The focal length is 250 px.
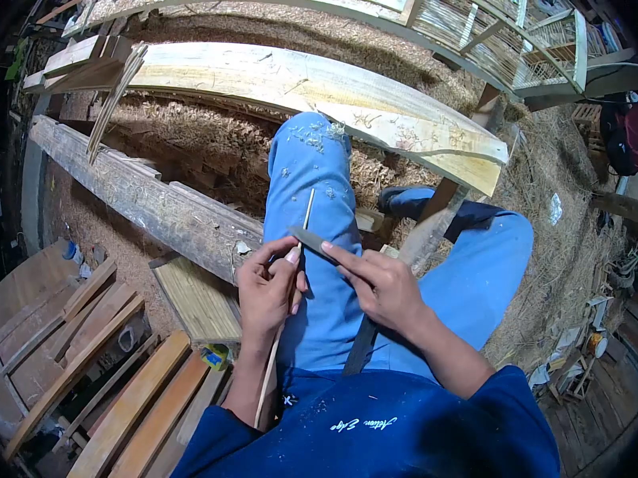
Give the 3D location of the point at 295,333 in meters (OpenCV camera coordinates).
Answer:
(-0.033, 0.134, 0.330)

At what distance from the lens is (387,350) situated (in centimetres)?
35.4

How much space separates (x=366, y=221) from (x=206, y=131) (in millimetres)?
673

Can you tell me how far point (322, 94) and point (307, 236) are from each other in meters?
0.249

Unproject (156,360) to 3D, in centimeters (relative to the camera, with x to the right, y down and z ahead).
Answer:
(-87.5, 65.9, 98.7)

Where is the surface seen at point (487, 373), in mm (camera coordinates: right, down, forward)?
(262, 205, 268)

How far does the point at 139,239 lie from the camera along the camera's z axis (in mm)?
1153

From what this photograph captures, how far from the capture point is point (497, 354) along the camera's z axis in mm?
1117

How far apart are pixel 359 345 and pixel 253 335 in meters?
0.153

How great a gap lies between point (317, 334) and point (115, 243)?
1597 mm

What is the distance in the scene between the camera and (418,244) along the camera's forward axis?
0.522 m

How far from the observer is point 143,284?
1195mm

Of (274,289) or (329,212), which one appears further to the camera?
(329,212)

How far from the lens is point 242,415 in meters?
0.286

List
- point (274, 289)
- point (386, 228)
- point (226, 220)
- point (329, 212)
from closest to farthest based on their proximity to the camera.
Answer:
point (274, 289)
point (329, 212)
point (226, 220)
point (386, 228)

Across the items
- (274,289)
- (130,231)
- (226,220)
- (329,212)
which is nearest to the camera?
(274,289)

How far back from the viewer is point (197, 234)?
1.596 feet

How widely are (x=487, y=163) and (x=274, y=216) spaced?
38.5 cm

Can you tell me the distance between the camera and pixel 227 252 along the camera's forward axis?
19.13 inches

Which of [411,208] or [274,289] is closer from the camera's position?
[274,289]

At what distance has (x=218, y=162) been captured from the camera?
0.826 m

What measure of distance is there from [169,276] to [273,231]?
720mm

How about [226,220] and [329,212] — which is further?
[226,220]
